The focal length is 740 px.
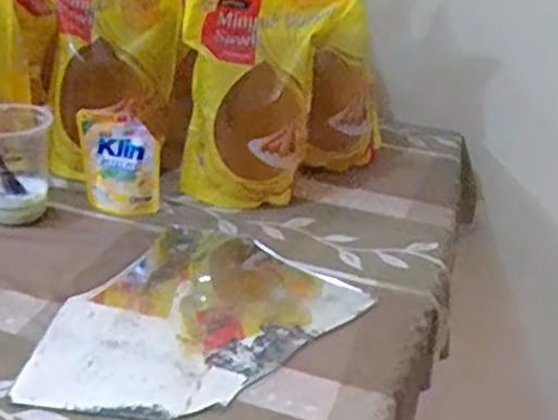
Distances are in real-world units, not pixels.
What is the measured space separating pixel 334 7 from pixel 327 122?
14.2cm

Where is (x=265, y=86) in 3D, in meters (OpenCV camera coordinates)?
(-0.015, -0.139, 0.832)

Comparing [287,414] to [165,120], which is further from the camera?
[165,120]

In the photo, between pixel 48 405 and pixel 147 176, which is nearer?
pixel 48 405

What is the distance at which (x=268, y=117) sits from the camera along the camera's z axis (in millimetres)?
839

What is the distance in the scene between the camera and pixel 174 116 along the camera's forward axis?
93.1 cm

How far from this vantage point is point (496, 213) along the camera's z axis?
1.348 meters

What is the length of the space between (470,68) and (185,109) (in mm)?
524

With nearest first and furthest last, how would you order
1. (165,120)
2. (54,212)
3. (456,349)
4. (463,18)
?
(54,212)
(165,120)
(463,18)
(456,349)

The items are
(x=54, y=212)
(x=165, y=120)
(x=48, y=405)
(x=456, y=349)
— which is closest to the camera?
(x=48, y=405)

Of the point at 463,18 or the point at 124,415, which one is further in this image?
the point at 463,18

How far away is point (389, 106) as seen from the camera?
128.7 cm

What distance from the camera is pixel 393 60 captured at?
1227 millimetres

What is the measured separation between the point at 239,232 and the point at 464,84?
57.5cm

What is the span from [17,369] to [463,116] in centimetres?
88.3

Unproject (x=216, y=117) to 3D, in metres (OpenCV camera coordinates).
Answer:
(-0.072, -0.107, 0.855)

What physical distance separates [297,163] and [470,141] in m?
0.506

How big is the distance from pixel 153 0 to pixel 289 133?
0.230 metres

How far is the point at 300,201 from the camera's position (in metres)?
0.923

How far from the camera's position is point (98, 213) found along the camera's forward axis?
2.776ft

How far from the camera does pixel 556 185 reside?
131.9 centimetres

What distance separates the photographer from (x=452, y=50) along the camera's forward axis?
3.916 ft

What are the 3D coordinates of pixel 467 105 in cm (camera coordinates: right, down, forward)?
(31.7, -17.5, 125.0)
